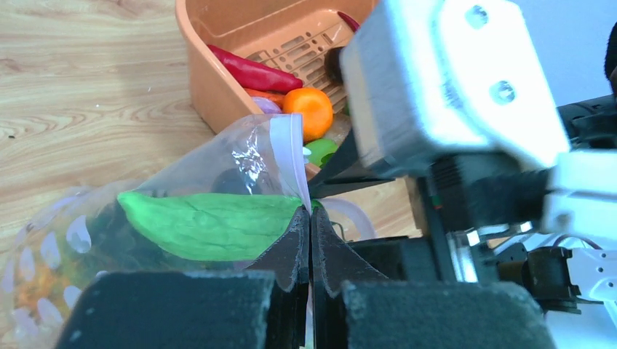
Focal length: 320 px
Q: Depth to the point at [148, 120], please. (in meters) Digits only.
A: 0.404
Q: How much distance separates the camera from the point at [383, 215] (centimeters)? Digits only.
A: 50.1
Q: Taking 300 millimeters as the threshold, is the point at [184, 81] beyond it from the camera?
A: yes
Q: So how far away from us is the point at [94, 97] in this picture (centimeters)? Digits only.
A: 38.6
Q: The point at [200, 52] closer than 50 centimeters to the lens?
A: yes
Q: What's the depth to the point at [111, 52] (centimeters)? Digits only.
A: 41.2
